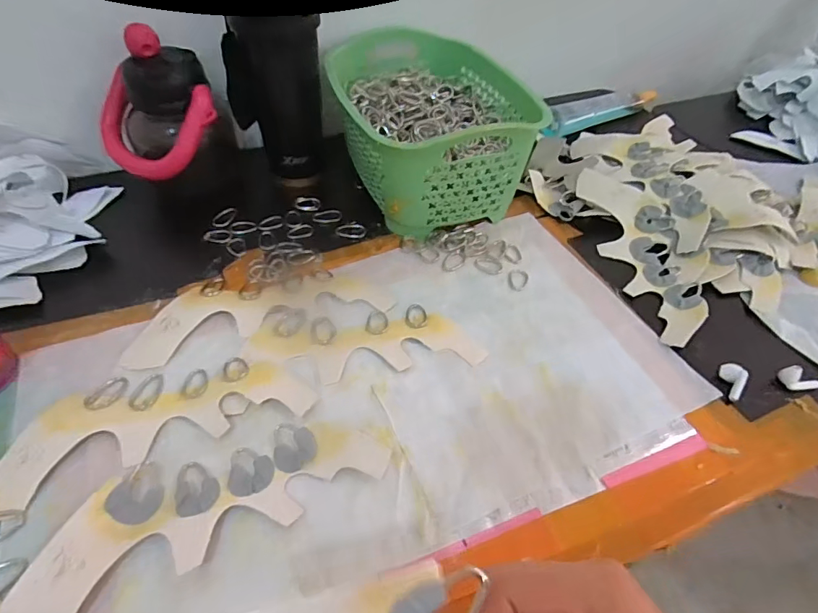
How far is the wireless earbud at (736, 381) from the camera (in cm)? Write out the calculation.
Opposite edges: (733, 363), (733, 403)
Actual size ≈ 3.3 cm
Apparent size = 403 − 363 = 40 px
Focal length ≈ 480 px
Distance from the camera = focal length × actual size / apparent size = 480 × 3.3 / 40 = 39.6 cm
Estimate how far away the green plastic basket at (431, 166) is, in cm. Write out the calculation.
Opposite edges: (342, 123), (550, 123)
Actual size ≈ 24.3 cm
Apparent size = 550 − 342 = 208 px
Distance from the camera = focal length × actual size / apparent size = 480 × 24.3 / 208 = 56.1 cm
